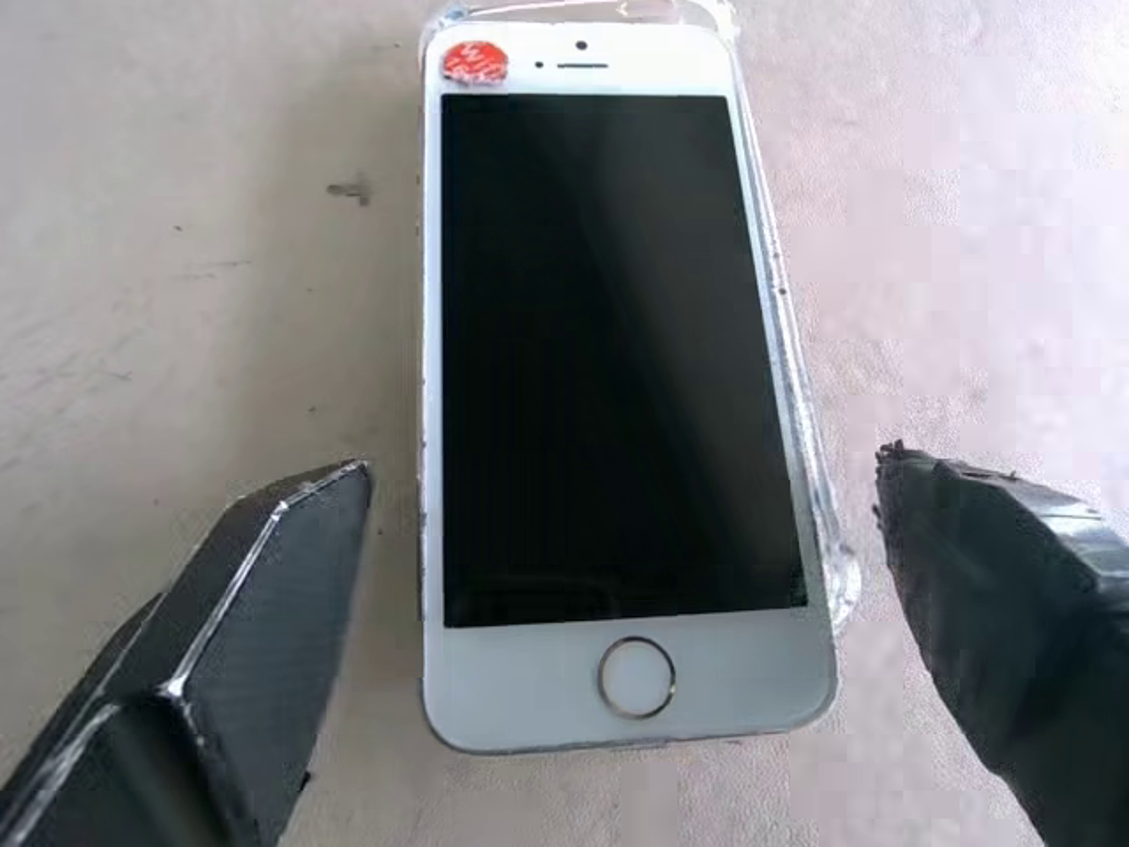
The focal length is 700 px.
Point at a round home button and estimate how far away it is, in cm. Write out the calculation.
Position in the image: (637, 669)
Opposite edges: (636, 637), (636, 719)
Apparent size = 719 - 637 = 82 px
Physical size: about 1.0 cm
Distance = focal length * physical size / apparent size = 700 * 1.0 / 82 = 8.5 cm
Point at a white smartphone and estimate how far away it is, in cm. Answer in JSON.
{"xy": [625, 592], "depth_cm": 9.6}
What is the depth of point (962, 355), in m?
0.126
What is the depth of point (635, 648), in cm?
9.3
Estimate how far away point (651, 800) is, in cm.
10.0
